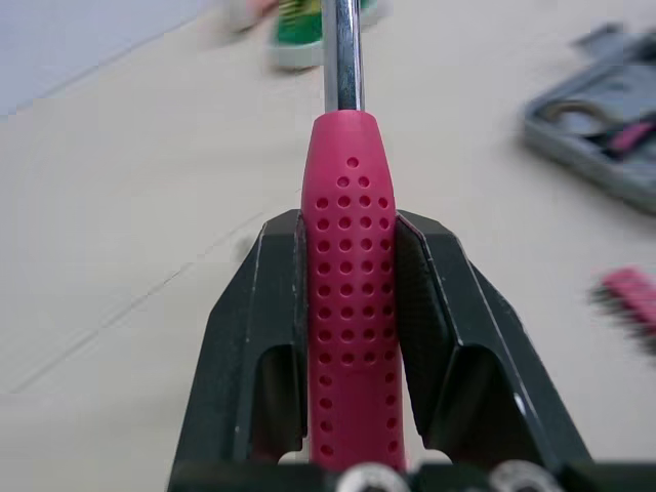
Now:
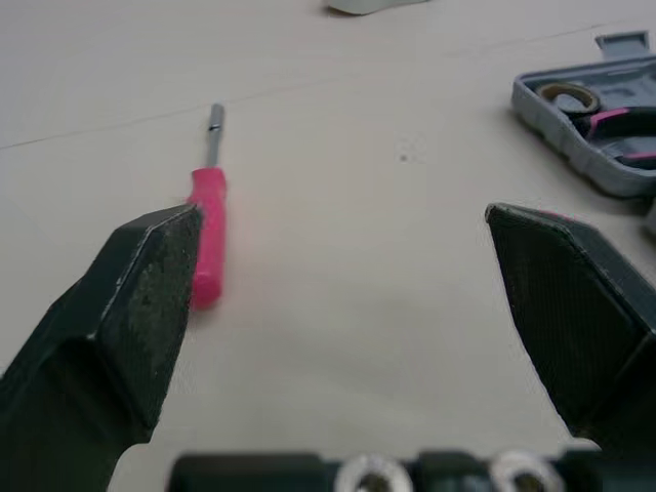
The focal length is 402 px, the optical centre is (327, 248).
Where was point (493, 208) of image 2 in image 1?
on the gripper
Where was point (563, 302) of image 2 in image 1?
on the gripper
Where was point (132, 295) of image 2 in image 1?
on the gripper
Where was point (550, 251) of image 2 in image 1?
on the gripper
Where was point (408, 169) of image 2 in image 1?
hidden
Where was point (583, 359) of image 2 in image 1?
on the gripper
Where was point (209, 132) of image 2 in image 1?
hidden
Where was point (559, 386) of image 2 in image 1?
on the gripper
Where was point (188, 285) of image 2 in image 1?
on the gripper
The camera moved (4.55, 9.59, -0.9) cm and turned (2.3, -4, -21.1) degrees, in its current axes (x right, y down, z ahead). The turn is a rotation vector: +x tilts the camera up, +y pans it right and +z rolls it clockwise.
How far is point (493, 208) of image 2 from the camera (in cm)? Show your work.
In image 1: it moves with the camera, so can't triangulate
Depth: about 9.6 cm
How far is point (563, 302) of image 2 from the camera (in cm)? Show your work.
In image 1: it moves with the camera, so can't triangulate
Depth: about 6.9 cm
